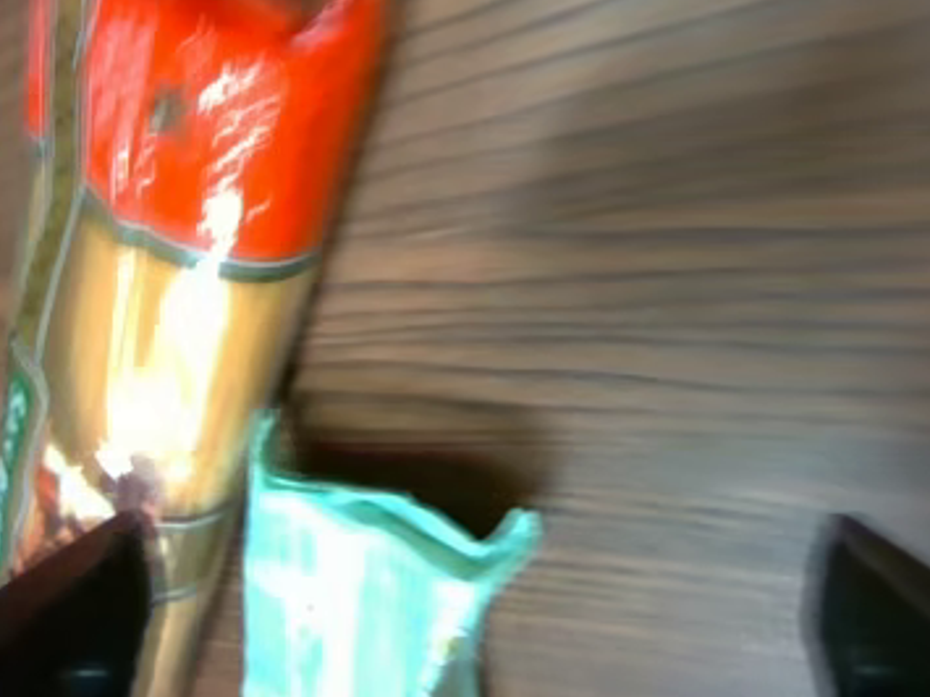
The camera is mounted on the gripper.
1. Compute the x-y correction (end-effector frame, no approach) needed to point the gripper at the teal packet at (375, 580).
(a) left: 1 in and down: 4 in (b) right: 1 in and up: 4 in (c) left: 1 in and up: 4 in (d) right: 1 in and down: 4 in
(a) left: 1 in and down: 4 in
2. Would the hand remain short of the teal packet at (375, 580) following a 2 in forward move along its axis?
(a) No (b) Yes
(b) Yes
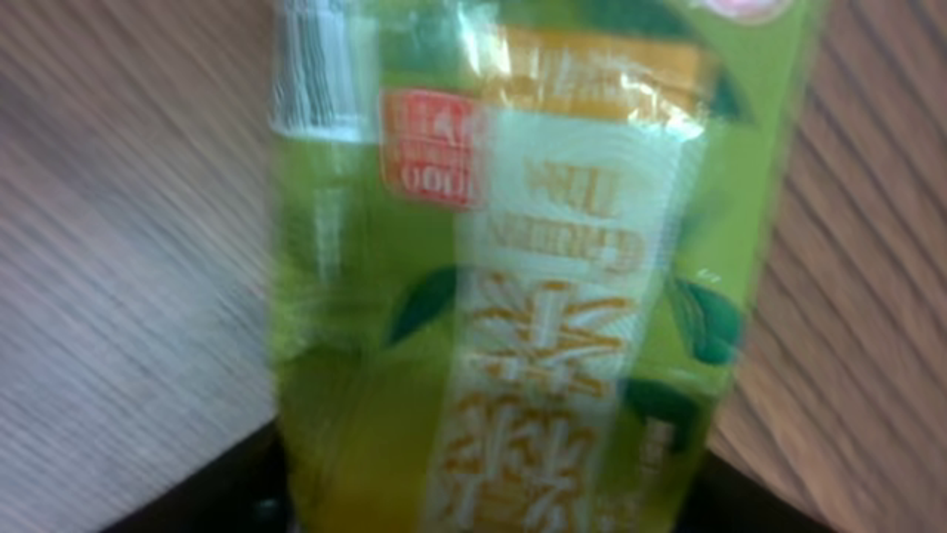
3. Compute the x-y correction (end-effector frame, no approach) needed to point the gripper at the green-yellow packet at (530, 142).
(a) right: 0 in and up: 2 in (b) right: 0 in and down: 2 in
(a) right: 0 in and up: 2 in
